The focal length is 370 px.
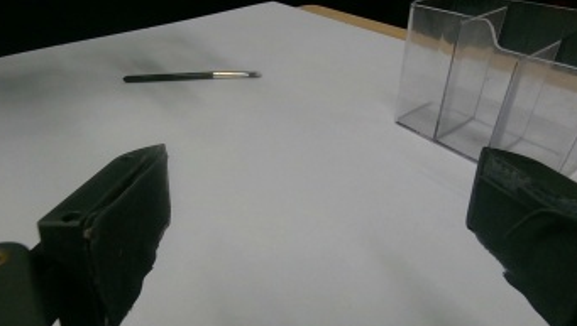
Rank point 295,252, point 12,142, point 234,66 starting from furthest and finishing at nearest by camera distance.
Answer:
1. point 234,66
2. point 12,142
3. point 295,252

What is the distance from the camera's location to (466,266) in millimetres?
204

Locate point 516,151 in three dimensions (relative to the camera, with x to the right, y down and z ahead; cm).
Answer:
(15.2, -0.8, 24.7)

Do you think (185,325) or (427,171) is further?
(427,171)

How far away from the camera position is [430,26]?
25.8 centimetres

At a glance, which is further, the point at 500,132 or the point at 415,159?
the point at 415,159

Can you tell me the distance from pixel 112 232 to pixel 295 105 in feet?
0.983

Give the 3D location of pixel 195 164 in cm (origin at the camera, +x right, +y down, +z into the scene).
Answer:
(-7.2, 0.1, 28.5)

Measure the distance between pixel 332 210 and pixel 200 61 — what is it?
300 mm

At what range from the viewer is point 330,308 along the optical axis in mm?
187

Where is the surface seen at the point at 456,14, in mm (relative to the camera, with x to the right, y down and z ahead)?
(111, -98, 240)

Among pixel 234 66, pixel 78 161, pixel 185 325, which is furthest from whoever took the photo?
pixel 234 66

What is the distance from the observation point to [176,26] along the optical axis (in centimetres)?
57.9

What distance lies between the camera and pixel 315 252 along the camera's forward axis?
0.214m

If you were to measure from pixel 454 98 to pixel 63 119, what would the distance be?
0.346 m

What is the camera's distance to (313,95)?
37.1 cm

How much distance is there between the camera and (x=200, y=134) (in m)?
0.319

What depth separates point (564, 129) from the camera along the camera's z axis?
0.718 feet

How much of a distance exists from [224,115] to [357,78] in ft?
0.514

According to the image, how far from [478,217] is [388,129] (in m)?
0.234

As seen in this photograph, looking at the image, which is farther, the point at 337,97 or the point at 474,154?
the point at 337,97

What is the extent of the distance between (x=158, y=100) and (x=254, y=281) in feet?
0.801

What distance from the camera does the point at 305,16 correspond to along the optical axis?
23.68 inches
